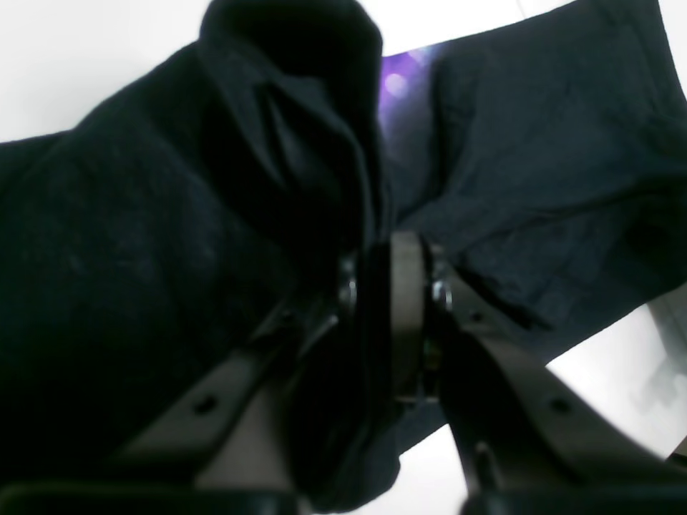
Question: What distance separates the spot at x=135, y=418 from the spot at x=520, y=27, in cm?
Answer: About 24.8 cm, straight-line.

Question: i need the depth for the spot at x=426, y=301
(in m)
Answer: The spot at x=426, y=301 sits about 0.093 m away.

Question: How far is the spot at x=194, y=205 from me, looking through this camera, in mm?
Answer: 139 mm.

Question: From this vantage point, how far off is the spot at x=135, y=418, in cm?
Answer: I'd say 13.2 cm.

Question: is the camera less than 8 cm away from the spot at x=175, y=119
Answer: No.

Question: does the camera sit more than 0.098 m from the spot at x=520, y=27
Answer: Yes.

